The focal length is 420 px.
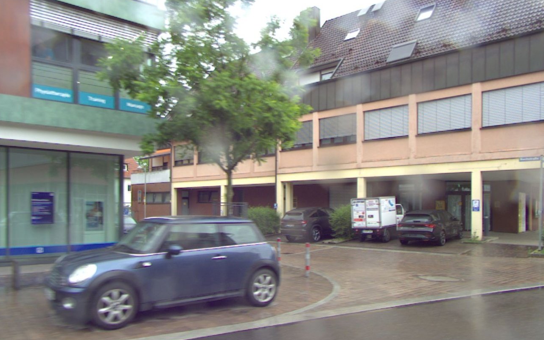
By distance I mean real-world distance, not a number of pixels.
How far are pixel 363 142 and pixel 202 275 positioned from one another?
1812 cm

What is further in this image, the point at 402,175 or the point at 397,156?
the point at 402,175

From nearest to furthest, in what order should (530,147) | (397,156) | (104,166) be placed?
(104,166) < (530,147) < (397,156)

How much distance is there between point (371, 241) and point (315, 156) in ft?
22.8

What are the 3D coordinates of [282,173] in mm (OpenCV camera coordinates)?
(604, 242, 26123)

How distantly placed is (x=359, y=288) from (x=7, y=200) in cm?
913

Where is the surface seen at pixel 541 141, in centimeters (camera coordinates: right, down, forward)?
(1053, -100, 1775)

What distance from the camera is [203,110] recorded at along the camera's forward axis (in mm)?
8767

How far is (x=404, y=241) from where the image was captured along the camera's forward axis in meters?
18.3

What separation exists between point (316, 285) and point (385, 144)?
1368 centimetres

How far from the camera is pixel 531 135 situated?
15786mm

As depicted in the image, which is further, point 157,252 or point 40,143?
point 40,143

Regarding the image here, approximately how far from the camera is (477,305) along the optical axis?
62.0ft

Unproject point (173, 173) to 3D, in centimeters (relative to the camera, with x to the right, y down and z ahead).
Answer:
(-826, 29, 3437)

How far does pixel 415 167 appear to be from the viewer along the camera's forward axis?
21.2m

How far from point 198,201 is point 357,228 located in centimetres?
1822

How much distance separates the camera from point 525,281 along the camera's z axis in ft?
31.6

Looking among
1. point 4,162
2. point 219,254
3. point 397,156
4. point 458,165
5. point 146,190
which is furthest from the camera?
point 146,190

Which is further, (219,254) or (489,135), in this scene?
(489,135)

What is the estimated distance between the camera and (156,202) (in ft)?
117

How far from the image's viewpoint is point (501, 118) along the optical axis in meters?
19.1

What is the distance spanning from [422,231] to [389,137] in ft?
19.1

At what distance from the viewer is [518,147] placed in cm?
1856
